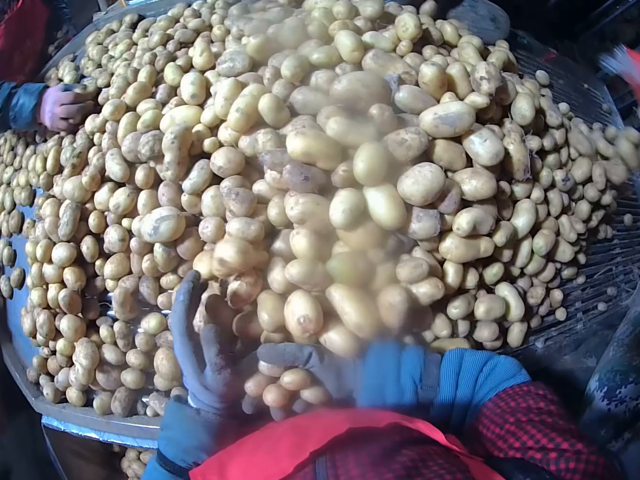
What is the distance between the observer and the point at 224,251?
1.052ft

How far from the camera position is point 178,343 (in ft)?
0.963

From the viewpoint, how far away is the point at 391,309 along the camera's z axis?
1.063ft

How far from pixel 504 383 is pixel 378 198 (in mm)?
272

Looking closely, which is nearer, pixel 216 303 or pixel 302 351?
pixel 302 351

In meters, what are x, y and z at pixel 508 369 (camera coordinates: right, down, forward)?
(0.223, 0.160, 0.281)

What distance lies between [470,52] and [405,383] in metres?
0.506

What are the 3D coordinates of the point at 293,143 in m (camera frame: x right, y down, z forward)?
(-0.033, -0.108, 0.322)

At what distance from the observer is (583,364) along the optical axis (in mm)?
356

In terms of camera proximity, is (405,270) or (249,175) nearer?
(405,270)

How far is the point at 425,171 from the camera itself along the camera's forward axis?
31.2 cm

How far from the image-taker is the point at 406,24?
358mm

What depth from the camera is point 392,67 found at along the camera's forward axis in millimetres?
351

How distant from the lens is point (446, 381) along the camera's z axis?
0.303 meters

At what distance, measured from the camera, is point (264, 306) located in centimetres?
34.7

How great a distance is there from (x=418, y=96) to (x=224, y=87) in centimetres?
26.8

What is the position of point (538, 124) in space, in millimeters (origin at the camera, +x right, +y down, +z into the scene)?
(355, -203, 368)

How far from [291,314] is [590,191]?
64.2 centimetres

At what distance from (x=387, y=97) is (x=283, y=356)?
329 mm

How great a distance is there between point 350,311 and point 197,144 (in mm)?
322
